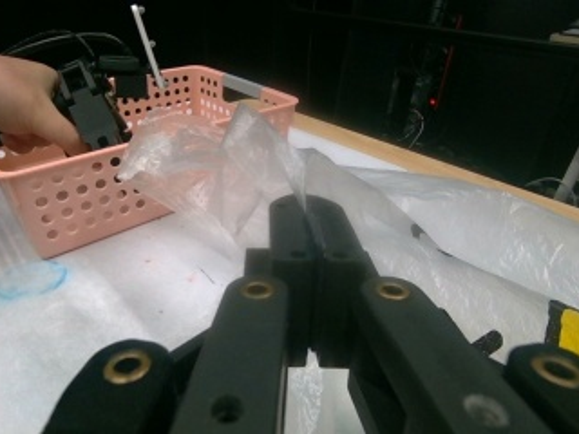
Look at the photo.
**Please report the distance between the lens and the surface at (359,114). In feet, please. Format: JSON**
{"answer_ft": 5.4}

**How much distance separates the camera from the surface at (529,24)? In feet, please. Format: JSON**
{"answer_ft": 5.4}

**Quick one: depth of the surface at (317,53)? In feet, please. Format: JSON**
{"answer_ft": 4.8}

